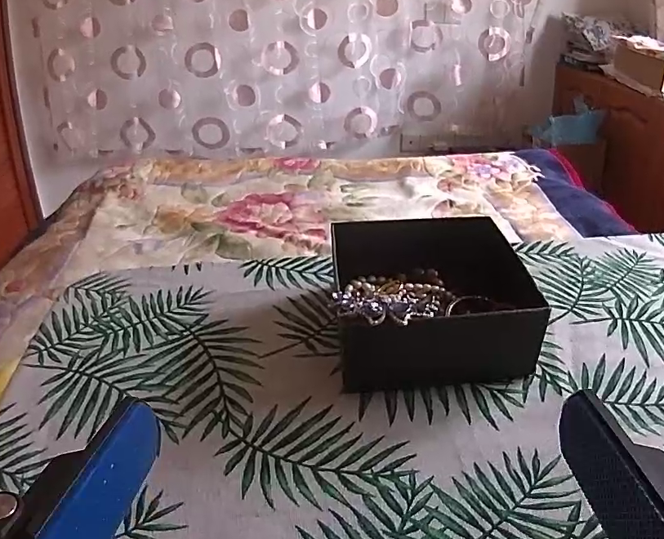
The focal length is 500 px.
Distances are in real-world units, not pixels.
**Question:** dist pixel (468, 140) to pixel (122, 144)?
**Answer:** 1.56 m

**Question:** dist pixel (289, 303) to pixel (147, 286)?
**Answer:** 0.13 m

**Question:** dist pixel (15, 201) to pixel (337, 82)?
**Answer:** 1.40 m

**Question:** Check whether the distance from the camera to pixel (122, 144) is below 1 m. (yes/no)
**Answer:** no

